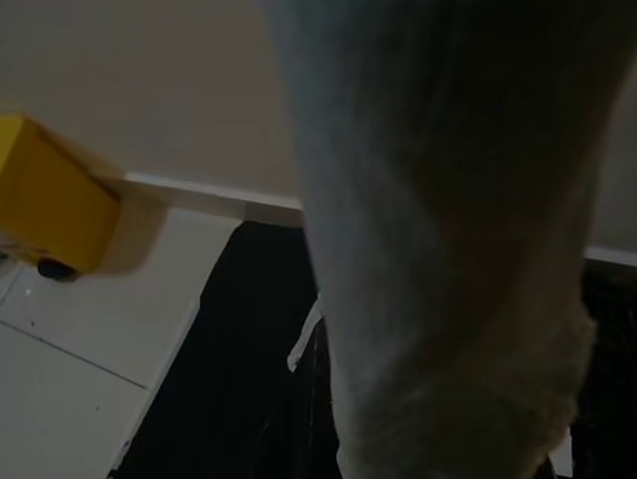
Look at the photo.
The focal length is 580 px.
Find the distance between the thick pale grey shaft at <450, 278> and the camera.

Roughly 4.6 centimeters

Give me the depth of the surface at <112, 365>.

Roughly 98.3 centimeters

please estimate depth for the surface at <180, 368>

Roughly 90.3 centimeters

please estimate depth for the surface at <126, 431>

Roughly 90.5 centimeters

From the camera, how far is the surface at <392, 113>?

Roughly 4.1 centimeters

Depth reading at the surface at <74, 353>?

Roughly 103.2 centimeters

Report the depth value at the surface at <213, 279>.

Roughly 95.7 centimeters

